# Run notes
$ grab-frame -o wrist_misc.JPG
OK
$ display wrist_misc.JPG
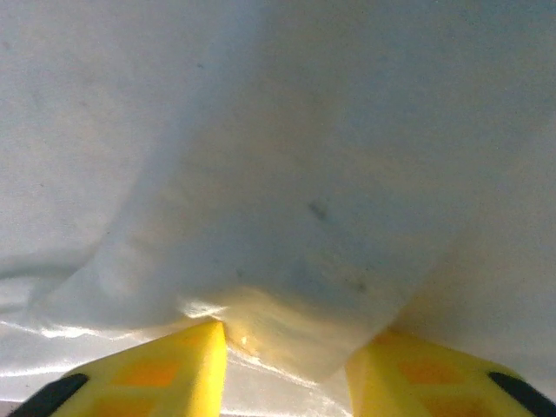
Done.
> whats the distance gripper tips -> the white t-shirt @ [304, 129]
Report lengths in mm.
57 millimeters.
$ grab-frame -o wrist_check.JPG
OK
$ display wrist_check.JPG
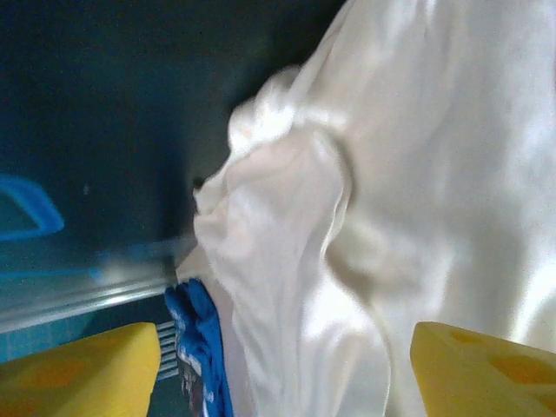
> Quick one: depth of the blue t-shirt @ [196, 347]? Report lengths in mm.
453 millimeters.
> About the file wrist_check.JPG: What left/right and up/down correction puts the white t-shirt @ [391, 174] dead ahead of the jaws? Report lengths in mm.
Right by 43 millimeters, then up by 26 millimeters.
